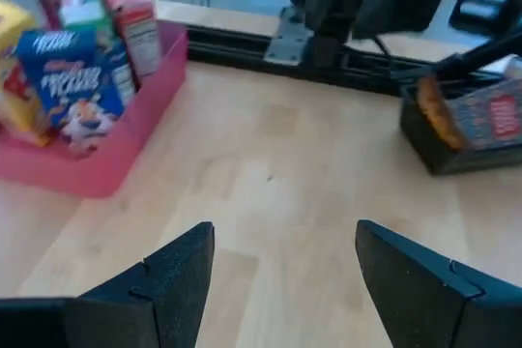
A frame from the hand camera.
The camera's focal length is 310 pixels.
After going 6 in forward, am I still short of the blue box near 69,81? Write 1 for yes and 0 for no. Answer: 1
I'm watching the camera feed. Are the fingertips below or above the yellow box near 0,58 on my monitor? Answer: below
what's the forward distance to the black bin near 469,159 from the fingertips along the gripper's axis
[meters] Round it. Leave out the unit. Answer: 0.20
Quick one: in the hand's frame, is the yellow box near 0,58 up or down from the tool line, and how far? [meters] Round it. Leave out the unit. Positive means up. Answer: 0.06
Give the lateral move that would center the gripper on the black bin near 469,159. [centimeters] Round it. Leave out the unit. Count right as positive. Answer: 21
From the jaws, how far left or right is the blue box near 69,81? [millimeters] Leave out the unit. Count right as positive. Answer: -179
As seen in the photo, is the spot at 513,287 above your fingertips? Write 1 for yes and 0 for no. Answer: 0
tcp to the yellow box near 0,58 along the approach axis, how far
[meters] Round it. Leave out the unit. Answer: 0.21
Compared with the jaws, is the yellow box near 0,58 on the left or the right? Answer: left
